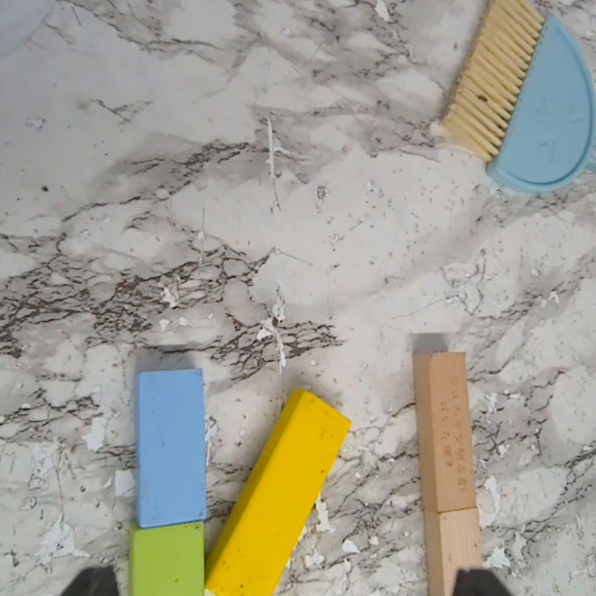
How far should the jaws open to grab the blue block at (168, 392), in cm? about 2.9 cm
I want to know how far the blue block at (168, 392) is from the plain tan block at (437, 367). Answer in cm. about 14.1 cm
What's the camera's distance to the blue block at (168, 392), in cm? about 24.5 cm
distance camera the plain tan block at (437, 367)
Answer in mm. about 297 mm
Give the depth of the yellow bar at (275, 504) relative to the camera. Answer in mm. about 255 mm
